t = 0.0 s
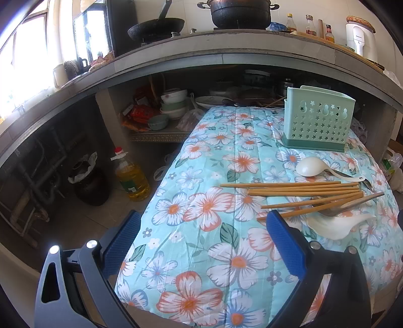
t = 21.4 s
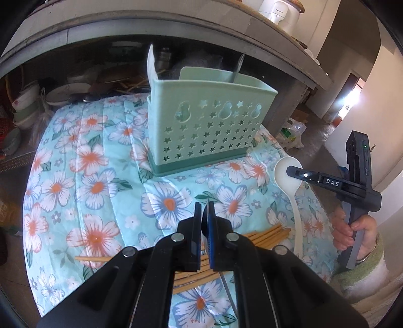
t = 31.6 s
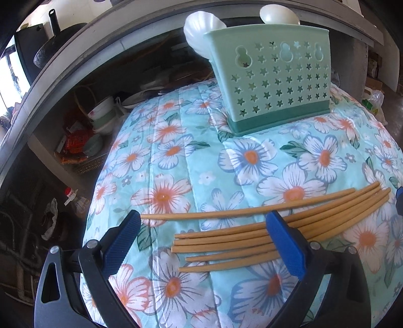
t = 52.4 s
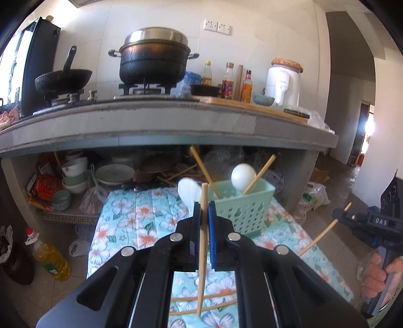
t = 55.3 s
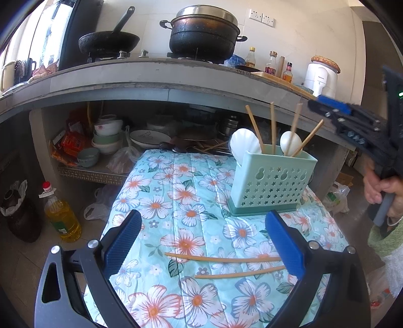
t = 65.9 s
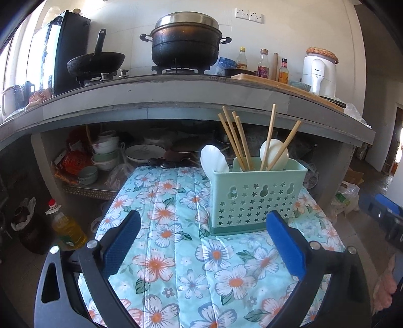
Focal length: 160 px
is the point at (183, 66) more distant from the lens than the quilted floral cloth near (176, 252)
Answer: Yes
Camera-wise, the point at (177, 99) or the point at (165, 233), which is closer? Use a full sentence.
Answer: Of the point at (177, 99) and the point at (165, 233), the lower depth value goes to the point at (165, 233).
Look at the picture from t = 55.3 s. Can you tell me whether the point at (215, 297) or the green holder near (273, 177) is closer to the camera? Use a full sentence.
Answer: Comparing the point at (215, 297) with the green holder near (273, 177), the nearer to the camera is the point at (215, 297).
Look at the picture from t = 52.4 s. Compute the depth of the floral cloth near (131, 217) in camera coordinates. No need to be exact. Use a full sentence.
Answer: The floral cloth near (131, 217) sits 37 cm from the camera.
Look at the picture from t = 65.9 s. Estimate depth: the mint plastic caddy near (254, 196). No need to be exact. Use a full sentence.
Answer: The mint plastic caddy near (254, 196) has a depth from the camera of 26 cm.
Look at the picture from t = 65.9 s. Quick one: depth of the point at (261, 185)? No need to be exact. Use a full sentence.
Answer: Judging by eye, the point at (261, 185) is 25 cm from the camera.
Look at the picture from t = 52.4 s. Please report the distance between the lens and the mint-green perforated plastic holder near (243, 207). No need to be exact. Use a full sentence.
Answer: Along the camera's viewing axis, the mint-green perforated plastic holder near (243, 207) is 29 cm out.
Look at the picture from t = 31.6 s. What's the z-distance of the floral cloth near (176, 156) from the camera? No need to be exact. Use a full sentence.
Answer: The camera sees the floral cloth near (176, 156) at a depth of 19 cm.
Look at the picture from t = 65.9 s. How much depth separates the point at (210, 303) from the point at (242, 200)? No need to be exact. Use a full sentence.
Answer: Subtracting the depth of the point at (210, 303) from that of the point at (242, 200) gives 9 cm.
